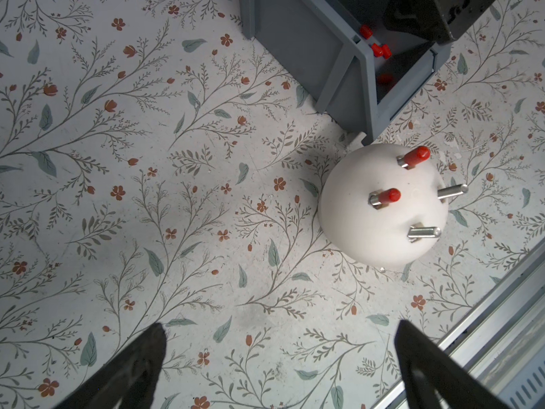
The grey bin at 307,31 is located 26.5 cm from the end effector's fingertips.
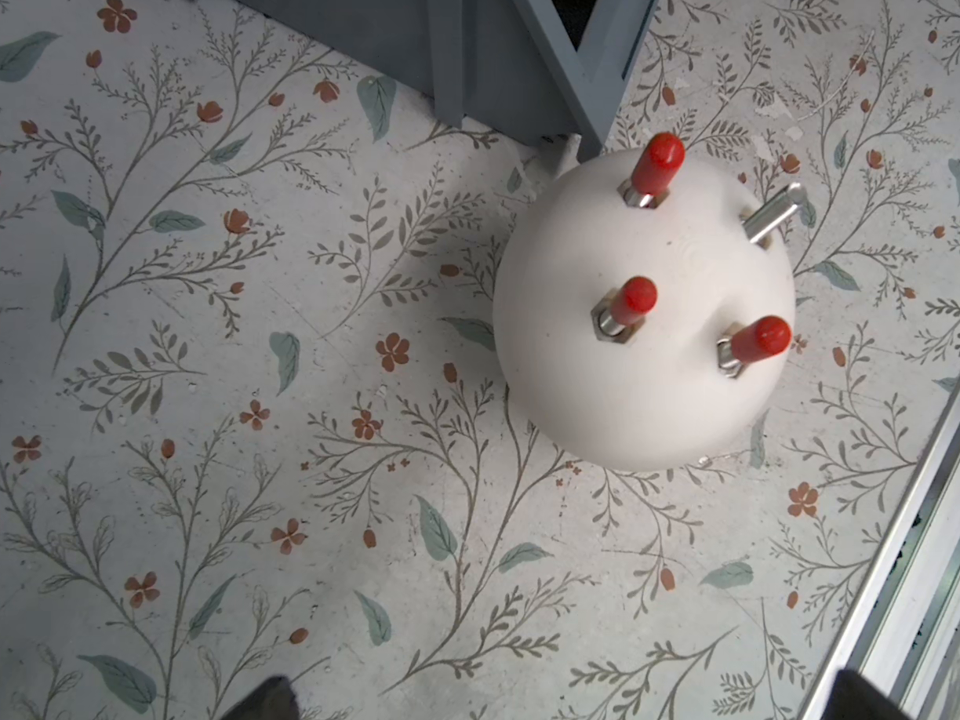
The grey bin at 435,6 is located 22.6 cm from the end effector's fingertips.
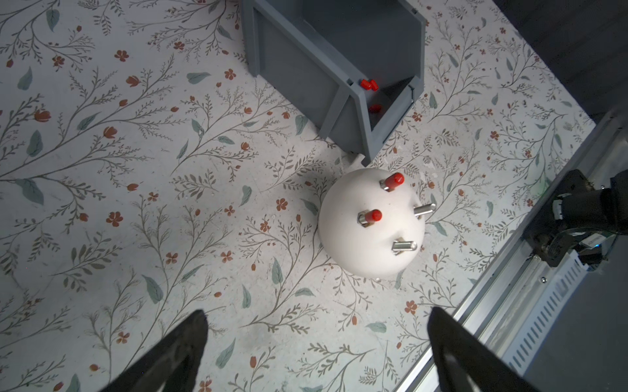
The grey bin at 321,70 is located 23.0 cm from the end effector's fingertips.
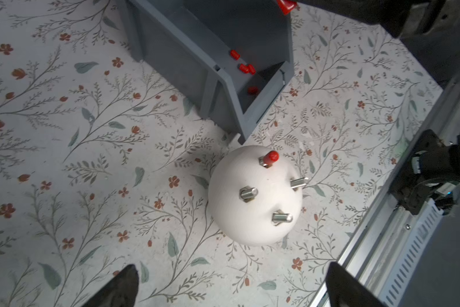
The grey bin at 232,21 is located 35.9 cm from the end effector's fingertips.
